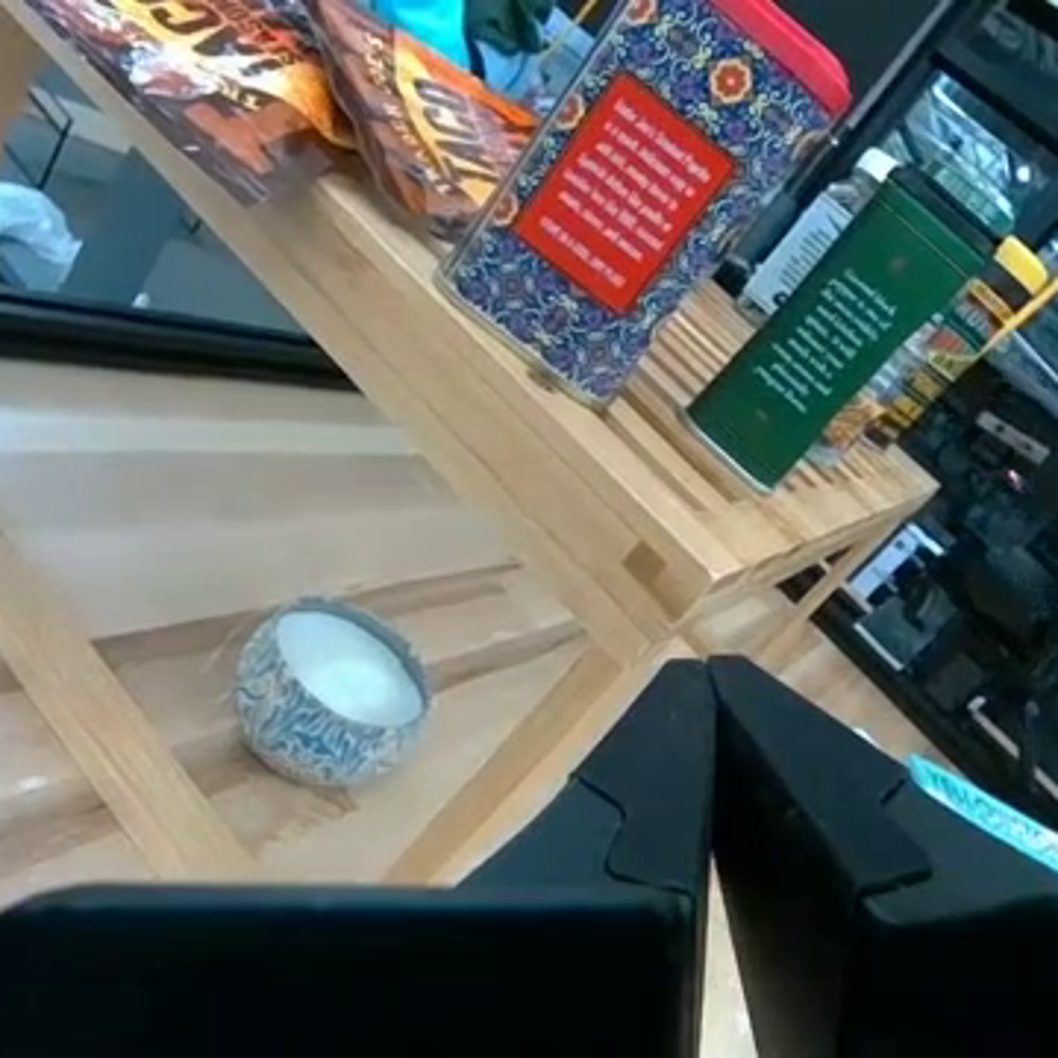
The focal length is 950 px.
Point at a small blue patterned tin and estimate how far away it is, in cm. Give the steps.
Position in the image: (680, 133)
Edge pixels: (558, 110), (724, 245)
Size in the image = √((724 − 558)² + (245 − 110)²) = 214 px
Actual size ≈ 4.2 cm
Depth = focal length × actual size / size in the image = 950 × 4.2 / 214 = 18.6 cm
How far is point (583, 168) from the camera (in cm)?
18.9
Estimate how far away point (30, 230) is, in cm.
194.9
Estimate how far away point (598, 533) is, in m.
0.184
